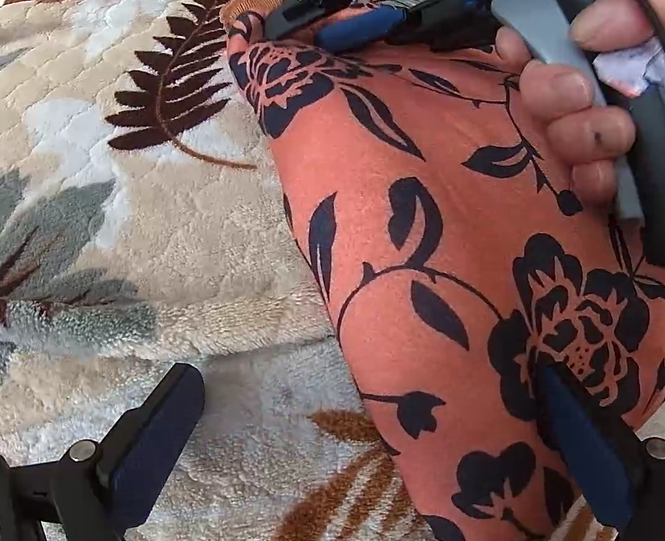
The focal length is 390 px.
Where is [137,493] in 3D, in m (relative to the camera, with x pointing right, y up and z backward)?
(-0.045, -0.050, -0.069)

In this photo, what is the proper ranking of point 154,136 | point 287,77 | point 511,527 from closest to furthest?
point 511,527
point 287,77
point 154,136

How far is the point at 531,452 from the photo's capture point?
0.087m

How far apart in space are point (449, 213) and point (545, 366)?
52mm

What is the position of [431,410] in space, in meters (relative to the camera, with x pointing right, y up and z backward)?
(0.024, -0.035, -0.091)

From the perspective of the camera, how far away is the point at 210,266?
5.46 inches

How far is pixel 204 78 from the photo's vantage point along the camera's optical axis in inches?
7.06

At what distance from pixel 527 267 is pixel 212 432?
0.110 metres

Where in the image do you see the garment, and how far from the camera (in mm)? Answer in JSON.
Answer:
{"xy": [450, 223], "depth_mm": 102}

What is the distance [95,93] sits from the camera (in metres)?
0.162

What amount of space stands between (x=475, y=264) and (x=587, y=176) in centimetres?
5.1

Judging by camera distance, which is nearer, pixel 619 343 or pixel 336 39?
pixel 619 343

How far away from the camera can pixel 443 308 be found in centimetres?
9.4

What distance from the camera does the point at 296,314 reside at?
0.129m

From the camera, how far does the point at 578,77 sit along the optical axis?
0.294ft

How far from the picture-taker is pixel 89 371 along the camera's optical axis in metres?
0.109

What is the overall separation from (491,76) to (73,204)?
18.6cm

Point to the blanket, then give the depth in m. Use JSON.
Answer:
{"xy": [49, 172], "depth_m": 0.138}

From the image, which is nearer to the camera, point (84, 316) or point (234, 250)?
point (84, 316)
